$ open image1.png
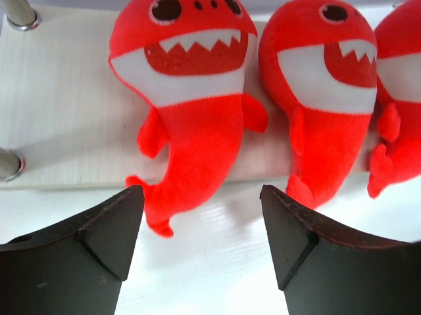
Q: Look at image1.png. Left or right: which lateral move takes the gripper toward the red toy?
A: Right.
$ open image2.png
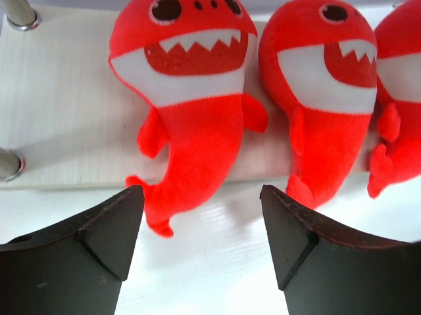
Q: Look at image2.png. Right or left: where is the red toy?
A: Right.
